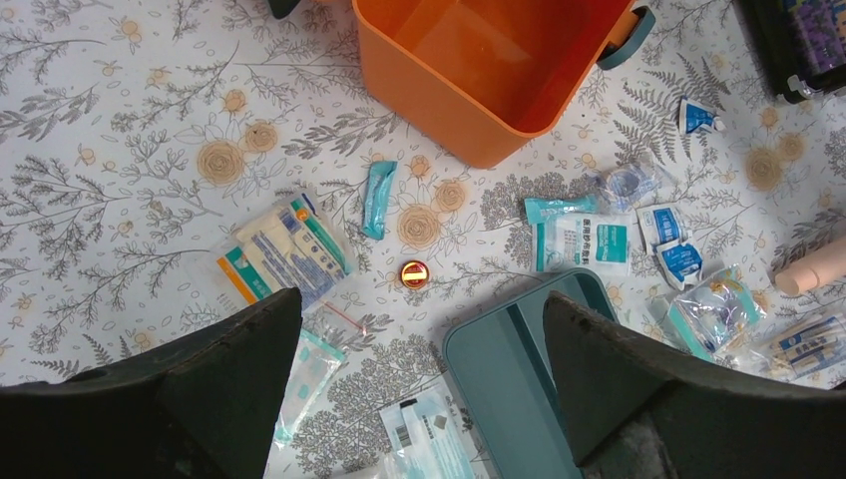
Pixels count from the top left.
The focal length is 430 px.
Quick one: tapping the teal packet at 383,169 to move it nearer the white packet at 583,239. left or right side, as seen in the image?
Answer:
Left
Moving leftward in the image from the white packet at 583,239, is the gripper heading away from or toward the teal packet at 383,169?
Answer:
Toward
